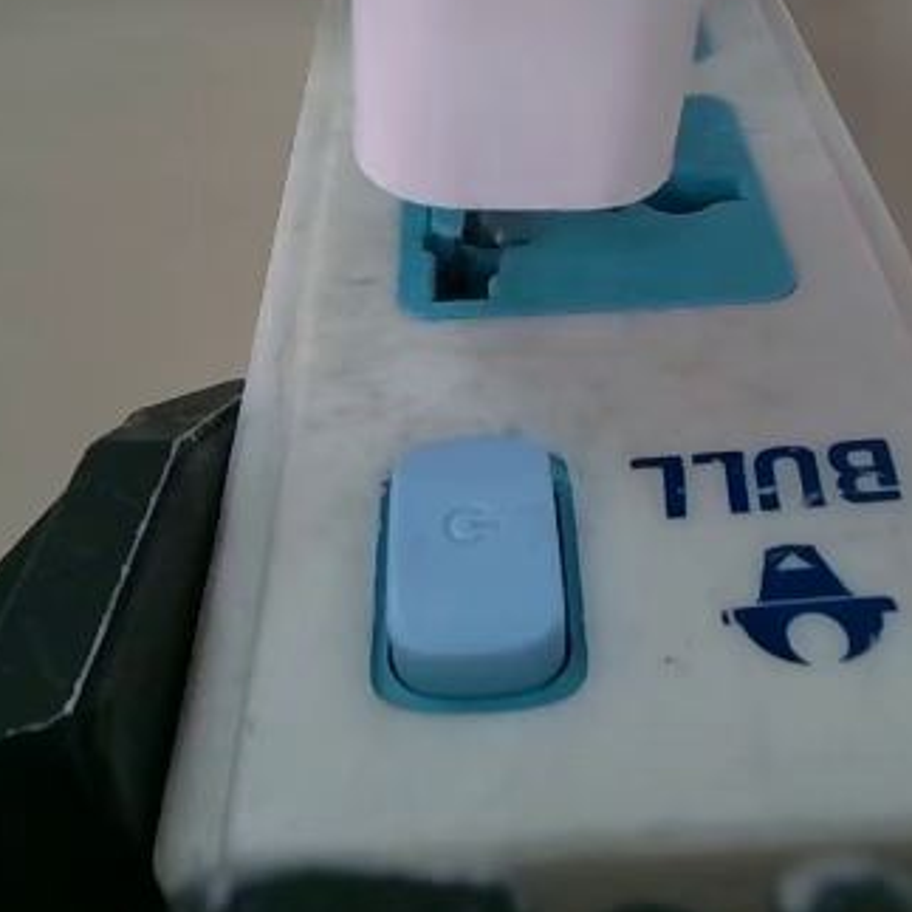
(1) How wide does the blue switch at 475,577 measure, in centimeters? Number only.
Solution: 1.1
